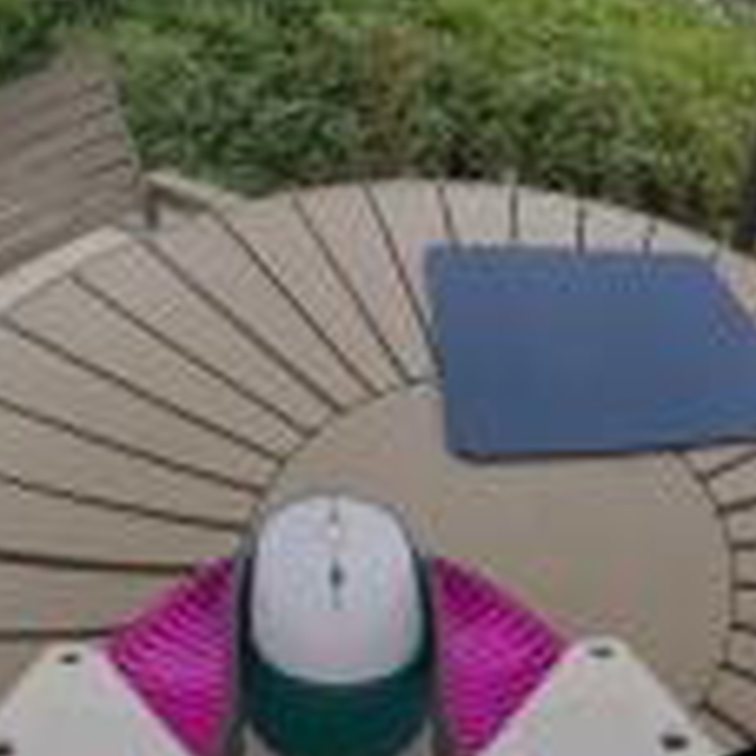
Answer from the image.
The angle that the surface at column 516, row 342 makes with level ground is 1 deg.
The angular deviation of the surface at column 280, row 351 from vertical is 90 deg.
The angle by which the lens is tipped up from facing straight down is 48 deg.
